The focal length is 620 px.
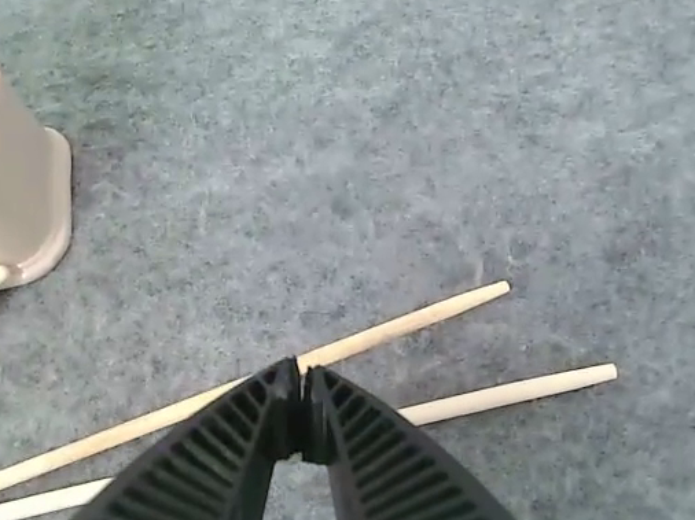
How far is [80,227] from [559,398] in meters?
0.17

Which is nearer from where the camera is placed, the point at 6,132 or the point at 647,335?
the point at 647,335

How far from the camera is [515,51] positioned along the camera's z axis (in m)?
0.24

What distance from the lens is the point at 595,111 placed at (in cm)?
22.3

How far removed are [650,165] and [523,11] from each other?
8.6 centimetres

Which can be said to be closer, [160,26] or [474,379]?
[474,379]

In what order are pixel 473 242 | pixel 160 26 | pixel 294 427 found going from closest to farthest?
pixel 294 427 → pixel 473 242 → pixel 160 26

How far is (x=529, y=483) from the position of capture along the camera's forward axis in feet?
0.54

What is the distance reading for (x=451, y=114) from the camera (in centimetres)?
23.1

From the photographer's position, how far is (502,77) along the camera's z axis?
237mm

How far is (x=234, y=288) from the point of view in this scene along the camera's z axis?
0.674 feet

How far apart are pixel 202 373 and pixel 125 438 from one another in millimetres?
29

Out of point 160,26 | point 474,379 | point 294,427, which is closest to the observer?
point 294,427

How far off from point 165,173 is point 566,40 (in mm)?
161

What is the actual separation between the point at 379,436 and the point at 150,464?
0.04 metres

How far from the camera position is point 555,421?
0.17 m

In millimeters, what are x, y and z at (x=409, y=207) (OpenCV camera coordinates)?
(21, -18, 212)

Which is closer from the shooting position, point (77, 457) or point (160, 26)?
point (77, 457)

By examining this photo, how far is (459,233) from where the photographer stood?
8.06 inches

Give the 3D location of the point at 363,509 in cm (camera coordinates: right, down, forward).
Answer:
(0.2, 3.7, 9.0)

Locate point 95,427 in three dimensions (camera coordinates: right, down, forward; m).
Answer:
(-0.076, 0.051, 0.187)

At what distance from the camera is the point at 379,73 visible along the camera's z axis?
0.24 meters

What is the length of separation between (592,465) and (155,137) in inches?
7.50
